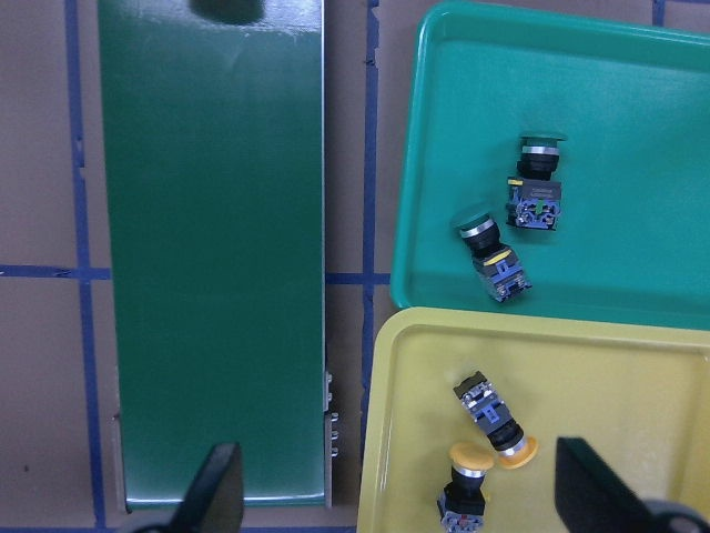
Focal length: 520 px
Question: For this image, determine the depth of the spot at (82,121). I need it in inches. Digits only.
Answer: 16.3

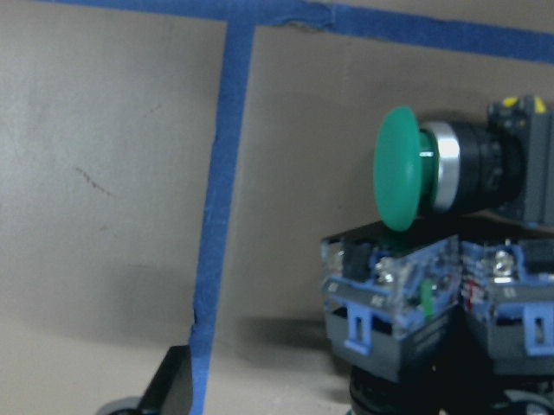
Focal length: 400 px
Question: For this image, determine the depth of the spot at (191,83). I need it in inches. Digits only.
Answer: 5.9

